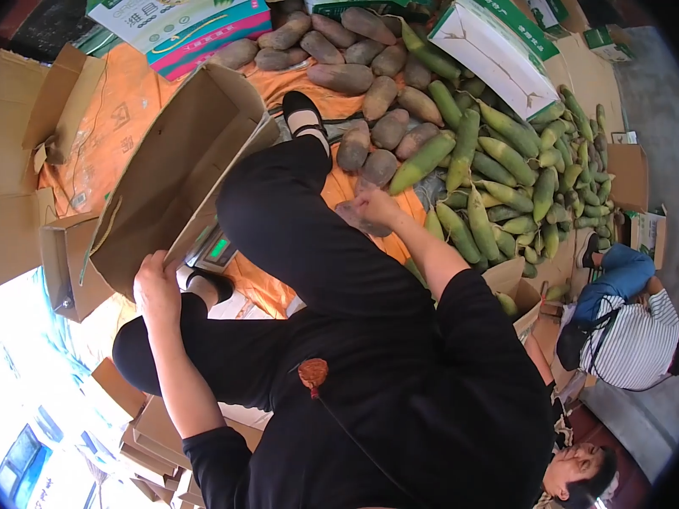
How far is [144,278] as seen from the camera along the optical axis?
272 millimetres

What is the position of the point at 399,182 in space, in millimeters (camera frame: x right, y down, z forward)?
(162, -192, 662)

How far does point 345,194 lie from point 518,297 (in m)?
0.732

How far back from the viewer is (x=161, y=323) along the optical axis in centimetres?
26.9

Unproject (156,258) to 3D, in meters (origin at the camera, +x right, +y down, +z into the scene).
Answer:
(-0.258, 0.005, 0.301)

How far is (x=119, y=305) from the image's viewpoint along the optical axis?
66.2 centimetres

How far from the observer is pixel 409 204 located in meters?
0.708

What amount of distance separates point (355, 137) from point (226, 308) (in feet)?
1.994

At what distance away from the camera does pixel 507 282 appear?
769 millimetres

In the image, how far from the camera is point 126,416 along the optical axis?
25.16 inches

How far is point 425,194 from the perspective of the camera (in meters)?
0.712

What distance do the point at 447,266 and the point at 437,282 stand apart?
28 mm

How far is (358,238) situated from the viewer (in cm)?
38.1

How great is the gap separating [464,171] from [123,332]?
0.837 m

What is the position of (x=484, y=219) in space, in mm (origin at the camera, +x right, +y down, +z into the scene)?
(405, -95, 641)

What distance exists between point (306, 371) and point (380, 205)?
319 mm

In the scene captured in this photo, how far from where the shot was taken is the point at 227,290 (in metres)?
0.661
